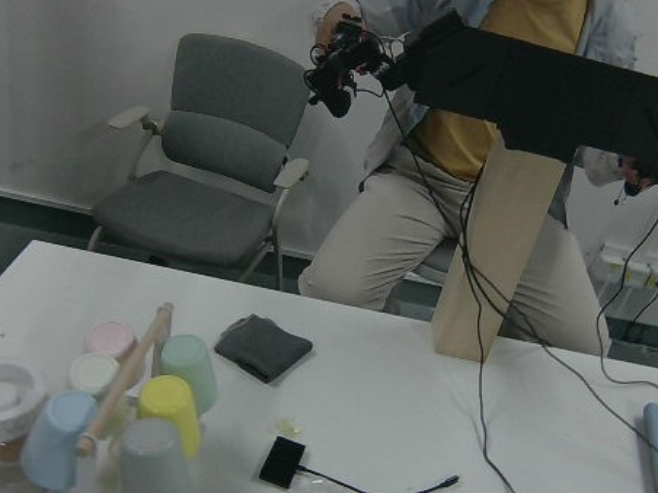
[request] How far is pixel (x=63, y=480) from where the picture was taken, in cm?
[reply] The depth is 71.3 cm.
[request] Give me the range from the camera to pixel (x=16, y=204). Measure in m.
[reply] Close to 2.674 m.
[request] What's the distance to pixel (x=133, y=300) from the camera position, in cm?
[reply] Roughly 116.4 cm.
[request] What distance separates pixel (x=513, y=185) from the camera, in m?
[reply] Approximately 1.025 m.
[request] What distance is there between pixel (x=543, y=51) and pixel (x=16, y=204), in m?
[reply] That's roughly 2.313 m.
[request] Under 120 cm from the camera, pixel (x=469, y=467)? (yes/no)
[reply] yes
